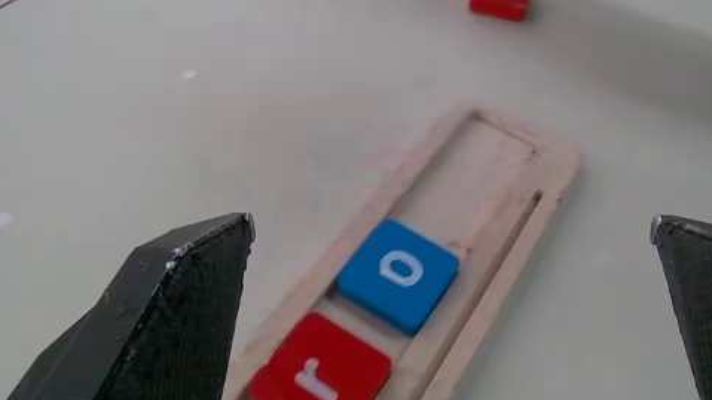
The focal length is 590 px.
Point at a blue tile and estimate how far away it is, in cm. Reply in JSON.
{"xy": [399, 274], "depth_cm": 19.4}
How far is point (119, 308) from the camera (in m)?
0.067
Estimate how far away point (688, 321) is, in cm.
9.2
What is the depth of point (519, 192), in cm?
23.0
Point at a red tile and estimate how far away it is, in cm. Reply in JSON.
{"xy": [323, 375], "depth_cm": 16.9}
